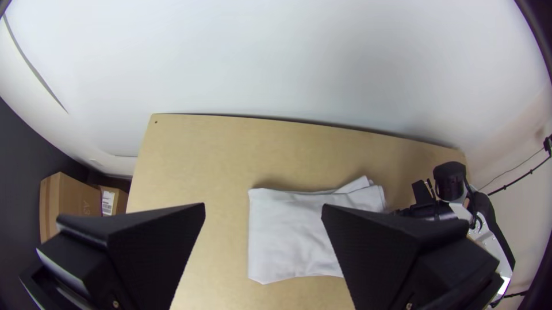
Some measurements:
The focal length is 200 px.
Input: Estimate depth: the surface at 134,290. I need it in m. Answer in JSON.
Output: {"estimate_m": 0.042}
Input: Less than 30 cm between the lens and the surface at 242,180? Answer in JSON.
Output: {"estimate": false}
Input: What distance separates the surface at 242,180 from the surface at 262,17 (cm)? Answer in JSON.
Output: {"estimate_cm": 32.3}
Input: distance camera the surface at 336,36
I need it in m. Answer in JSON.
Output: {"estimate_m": 0.278}
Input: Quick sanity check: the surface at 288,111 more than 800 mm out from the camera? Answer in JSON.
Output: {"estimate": false}
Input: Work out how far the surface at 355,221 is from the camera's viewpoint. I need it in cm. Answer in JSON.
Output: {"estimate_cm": 7.3}
